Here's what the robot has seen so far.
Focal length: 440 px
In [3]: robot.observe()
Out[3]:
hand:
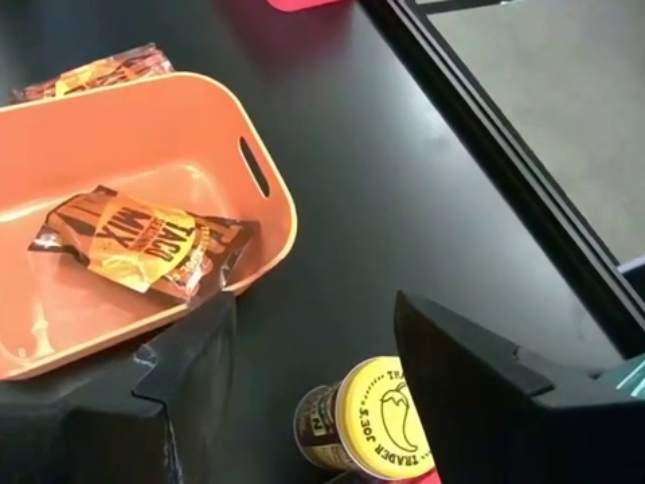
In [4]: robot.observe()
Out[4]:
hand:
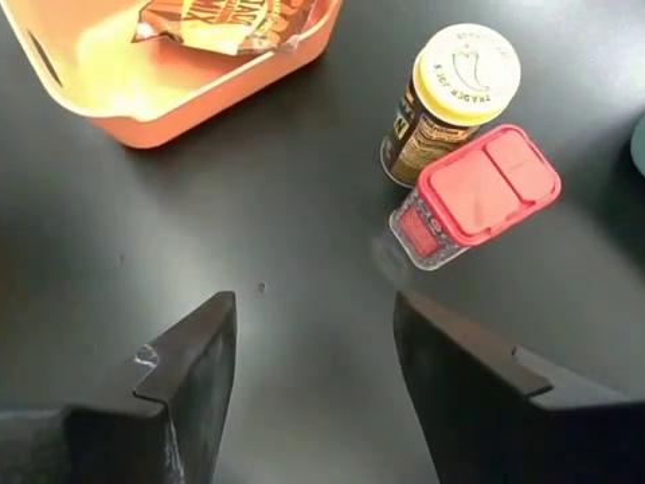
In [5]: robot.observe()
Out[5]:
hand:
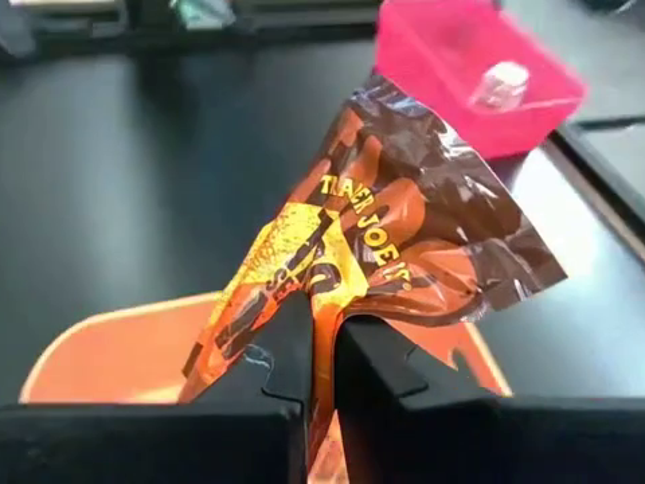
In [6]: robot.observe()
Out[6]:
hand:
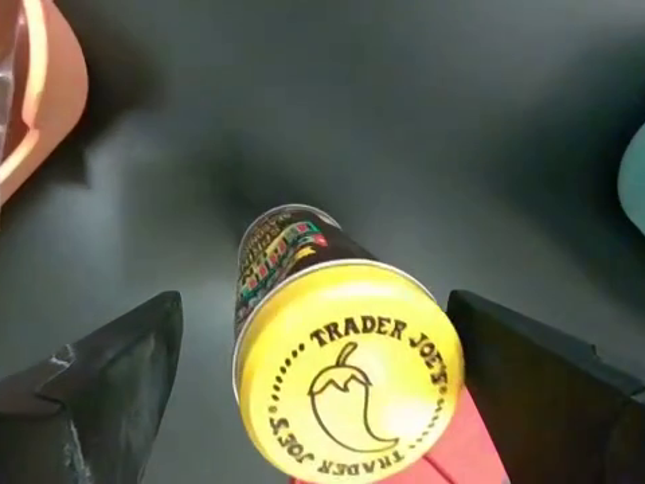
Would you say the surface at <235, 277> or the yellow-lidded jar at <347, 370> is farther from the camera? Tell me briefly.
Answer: That would be the surface at <235, 277>.
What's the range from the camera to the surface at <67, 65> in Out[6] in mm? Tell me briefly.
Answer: It's 129 millimetres away.
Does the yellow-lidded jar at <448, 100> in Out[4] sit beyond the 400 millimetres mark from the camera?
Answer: no
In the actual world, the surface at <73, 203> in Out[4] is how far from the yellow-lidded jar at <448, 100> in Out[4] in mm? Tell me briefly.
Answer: Estimated: 256 millimetres.
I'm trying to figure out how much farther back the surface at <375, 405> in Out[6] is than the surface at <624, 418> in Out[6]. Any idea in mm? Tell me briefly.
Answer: 26 millimetres farther.
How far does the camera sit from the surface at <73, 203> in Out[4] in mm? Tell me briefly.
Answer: That's 298 millimetres.
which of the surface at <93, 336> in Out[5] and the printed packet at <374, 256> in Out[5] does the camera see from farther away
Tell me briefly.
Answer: The surface at <93, 336> in Out[5], it's more distant.
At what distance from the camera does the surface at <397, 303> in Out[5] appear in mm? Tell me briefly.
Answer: 93 millimetres or so.
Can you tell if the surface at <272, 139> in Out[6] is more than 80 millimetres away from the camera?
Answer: yes
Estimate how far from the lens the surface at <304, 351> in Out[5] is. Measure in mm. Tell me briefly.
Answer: That's 73 millimetres.
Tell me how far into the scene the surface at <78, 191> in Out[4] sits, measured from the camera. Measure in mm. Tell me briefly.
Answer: I'd estimate 300 millimetres.
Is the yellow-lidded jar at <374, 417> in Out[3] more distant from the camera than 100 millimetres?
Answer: yes
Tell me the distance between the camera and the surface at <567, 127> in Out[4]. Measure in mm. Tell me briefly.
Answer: About 331 millimetres from the camera.
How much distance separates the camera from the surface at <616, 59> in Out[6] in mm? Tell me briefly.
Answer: The surface at <616, 59> in Out[6] sits about 202 millimetres away.
